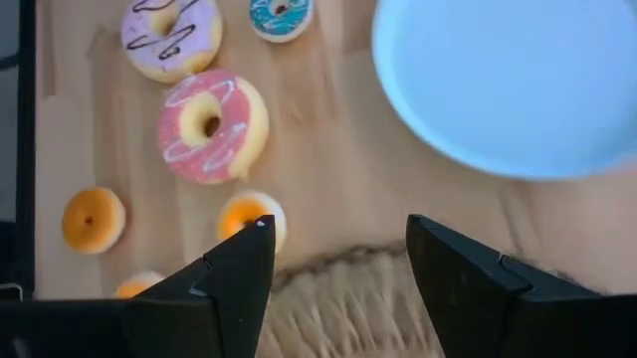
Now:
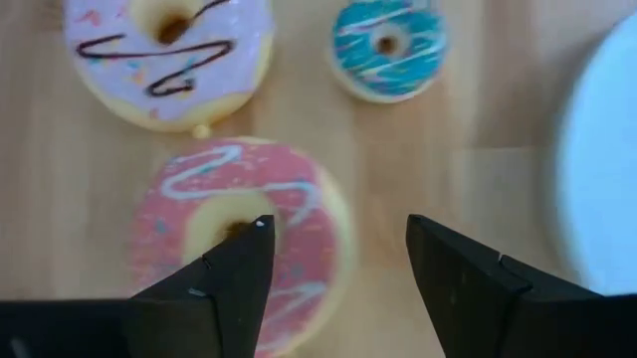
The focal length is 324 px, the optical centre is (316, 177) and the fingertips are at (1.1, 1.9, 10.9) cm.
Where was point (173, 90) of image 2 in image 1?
[170, 54]
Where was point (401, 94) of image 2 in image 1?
[290, 32]
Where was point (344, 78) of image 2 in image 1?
[258, 31]
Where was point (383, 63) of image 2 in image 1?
[274, 18]
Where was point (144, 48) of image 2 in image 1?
[156, 38]
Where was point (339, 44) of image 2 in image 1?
[252, 13]
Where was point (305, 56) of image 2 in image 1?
[242, 29]
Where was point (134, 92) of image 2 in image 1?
[153, 59]
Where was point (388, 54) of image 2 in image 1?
[279, 13]
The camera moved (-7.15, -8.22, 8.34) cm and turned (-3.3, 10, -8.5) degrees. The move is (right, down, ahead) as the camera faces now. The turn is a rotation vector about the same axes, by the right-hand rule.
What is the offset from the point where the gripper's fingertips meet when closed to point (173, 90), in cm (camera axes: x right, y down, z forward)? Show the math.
In image 1: (170, 54)
Lens distortion: small
With the camera's turn undone = (170, 54) rotated by (3.3, -10, 8.5) degrees = (115, -9)
Shift in y = -9 − 90 = -99 px
Pixels from centre = -9 − 177 = -186 px
Depth = (focal length × move down − pixels from centre × move ahead) / shift = (324 × (-8.22) − (-186) × 8.34) / (-99) = (-2663.28 − (-1551.24)) / (-99) = -1112.04 / (-99) = 11.2 cm
Right of the camera = (x − centre x) × depth / focal length = (173 − 316) × 11.2 / 324 = -4.9 cm
Down from the camera = (y − centre y) × depth / focal length = (90 − 177) × 11.2 / 324 = -3.0 cm
From the fingertips = (right, down, depth) − fingertips = (-4.9, -3.0, 11.2) − (1.1, 1.9, 10.9) = (-6.0, -4.9, 0.3) cm
Between the fingers? no
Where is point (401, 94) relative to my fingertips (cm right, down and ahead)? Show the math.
In image 1: (290, 32)
Lens distortion: small
With the camera's turn undone = (290, 32) rotated by (3.3, -10, 8.5) degrees = (255, -2)
Shift in x = 255 − 401 = -146 px
Pixels from centre = 255 − 316 = -61 px
Depth = (focal length × move right − pixels from centre × move ahead) / shift = (324 × (-7.15) − (-61) × 8.34) / (-146) = (-2316.6 − (-508.74)) / (-146) = -1807.86 / (-146) = 12.4 cm
Right of the camera = (x − centre x) × depth / focal length = (401 − 316) × 12.4 / 324 = 3.3 cm
Down from the camera = (y − centre y) × depth / focal length = (94 − 177) × 12.4 / 324 = -3.2 cm
From the fingertips = (right, down, depth) − fingertips = (3.3, -3.2, 12.4) − (1.1, 1.9, 10.9) = (2.2, -5.1, 1.5) cm
Between the fingers? no
